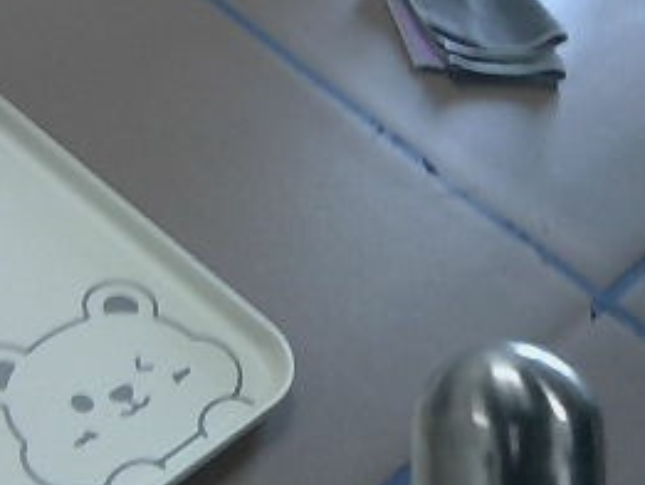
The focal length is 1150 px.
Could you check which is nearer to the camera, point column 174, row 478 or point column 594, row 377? point column 174, row 478
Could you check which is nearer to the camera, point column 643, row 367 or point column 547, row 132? point column 643, row 367
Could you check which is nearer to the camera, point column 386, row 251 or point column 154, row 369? point column 154, row 369
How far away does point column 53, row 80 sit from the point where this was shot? 26.1 in
